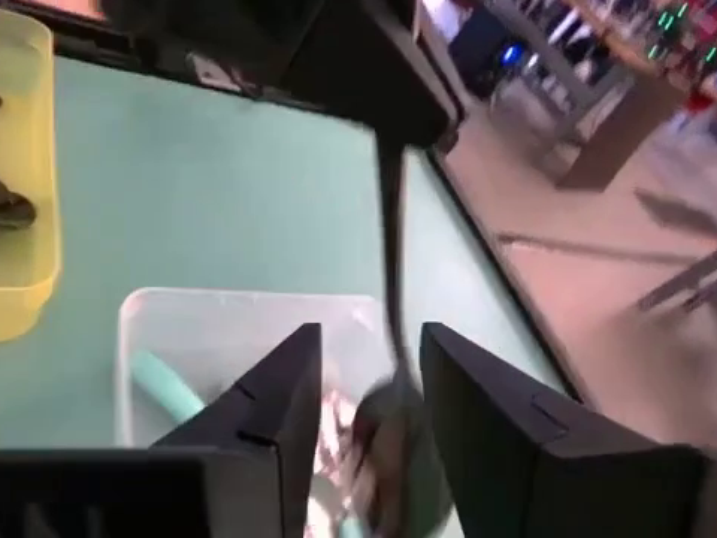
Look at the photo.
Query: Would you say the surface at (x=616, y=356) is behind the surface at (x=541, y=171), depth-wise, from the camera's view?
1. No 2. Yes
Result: 1.
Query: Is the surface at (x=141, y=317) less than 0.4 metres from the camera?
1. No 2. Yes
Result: 2.
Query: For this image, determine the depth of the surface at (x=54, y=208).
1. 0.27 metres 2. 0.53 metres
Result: 1.
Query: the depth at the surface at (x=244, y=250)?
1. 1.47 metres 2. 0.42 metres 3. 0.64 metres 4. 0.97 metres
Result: 2.
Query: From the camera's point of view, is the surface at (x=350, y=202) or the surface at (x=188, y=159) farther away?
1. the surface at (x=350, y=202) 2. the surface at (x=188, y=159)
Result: 1.
